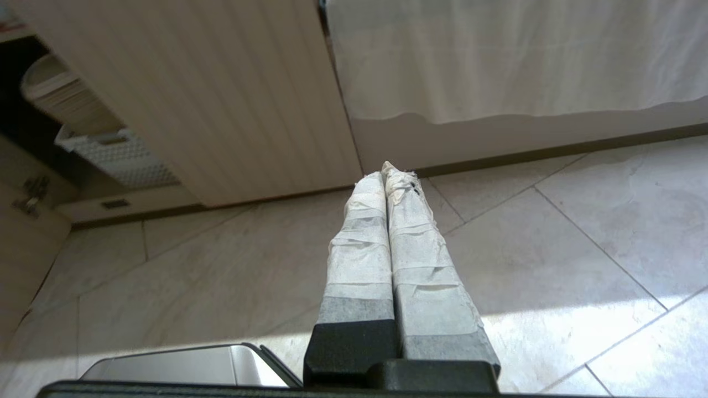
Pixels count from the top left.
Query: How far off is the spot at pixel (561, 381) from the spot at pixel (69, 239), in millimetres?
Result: 1247 mm
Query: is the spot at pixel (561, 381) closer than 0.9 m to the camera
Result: yes
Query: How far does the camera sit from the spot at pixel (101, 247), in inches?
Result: 37.8 in
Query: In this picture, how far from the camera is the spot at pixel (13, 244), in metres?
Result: 0.812 m
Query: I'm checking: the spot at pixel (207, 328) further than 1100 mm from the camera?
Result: no
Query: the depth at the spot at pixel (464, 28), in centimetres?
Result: 55.4 cm
